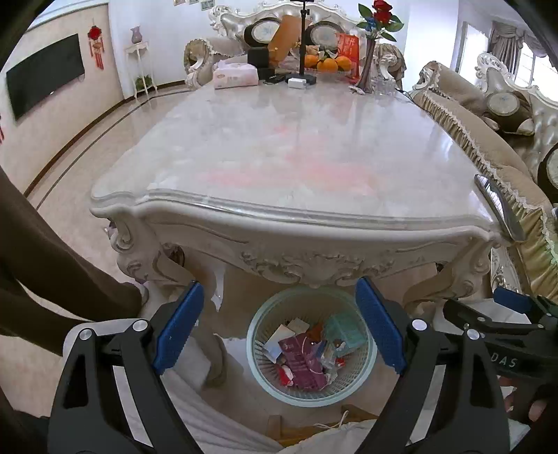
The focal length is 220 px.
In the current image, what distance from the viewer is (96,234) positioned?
2.643 feet

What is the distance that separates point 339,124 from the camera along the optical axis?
358 mm

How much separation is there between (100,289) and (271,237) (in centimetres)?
50.3

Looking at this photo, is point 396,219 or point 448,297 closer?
point 396,219

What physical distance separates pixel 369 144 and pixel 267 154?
6.74 inches

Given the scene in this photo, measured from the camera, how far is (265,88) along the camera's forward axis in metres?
0.522

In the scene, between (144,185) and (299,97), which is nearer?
(144,185)

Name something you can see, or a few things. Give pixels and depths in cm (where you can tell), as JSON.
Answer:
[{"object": "sofa", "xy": [488, 140]}, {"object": "marble table", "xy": [296, 154], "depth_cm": 28.1}, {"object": "tissue box", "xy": [235, 75], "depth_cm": 52.0}, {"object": "pale green mesh waste basket", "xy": [259, 373]}, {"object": "teal box", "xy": [344, 330], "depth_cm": 37.8}, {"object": "pink box", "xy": [304, 363], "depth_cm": 36.2}]

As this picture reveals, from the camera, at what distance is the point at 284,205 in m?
0.219

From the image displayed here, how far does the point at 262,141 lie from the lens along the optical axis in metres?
0.306

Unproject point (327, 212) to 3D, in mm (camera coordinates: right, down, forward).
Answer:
(50, -15, 213)

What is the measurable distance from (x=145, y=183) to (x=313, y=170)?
0.223m

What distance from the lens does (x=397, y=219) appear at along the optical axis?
0.208m

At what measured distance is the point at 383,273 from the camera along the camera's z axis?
34.5cm

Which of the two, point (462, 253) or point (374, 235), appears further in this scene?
point (462, 253)

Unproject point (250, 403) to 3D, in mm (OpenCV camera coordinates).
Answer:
(-77, 482, 440)

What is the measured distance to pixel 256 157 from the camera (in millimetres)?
275

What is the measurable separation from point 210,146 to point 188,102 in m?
0.300
